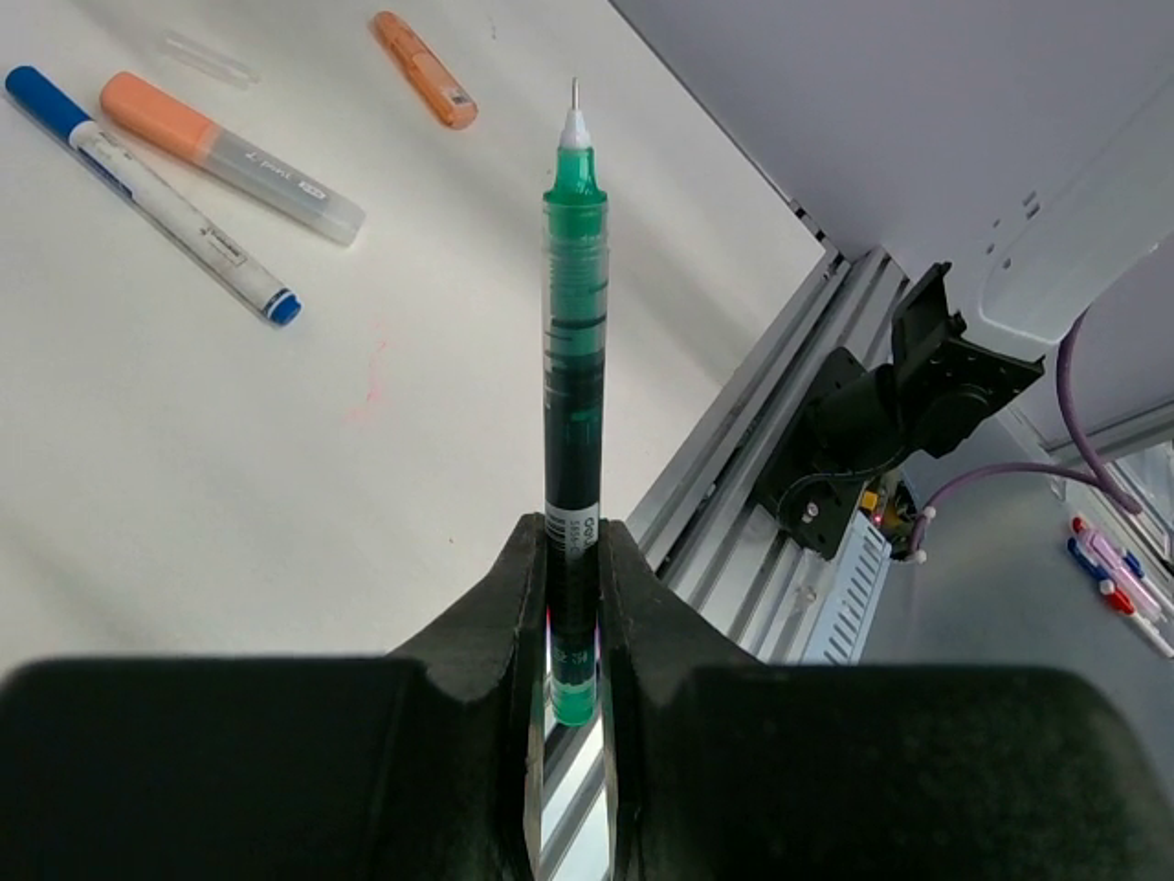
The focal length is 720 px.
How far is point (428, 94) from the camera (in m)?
0.434
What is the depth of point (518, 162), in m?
0.465
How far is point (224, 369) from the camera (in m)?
0.299
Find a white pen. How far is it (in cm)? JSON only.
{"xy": [33, 92], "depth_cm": 29.3}
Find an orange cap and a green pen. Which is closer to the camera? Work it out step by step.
Orange cap: at (136, 105), depth ≈ 30.9 cm
Green pen: at (576, 202), depth ≈ 9.3 cm
Depths: 9.3 < 30.9
Closer to the camera: green pen
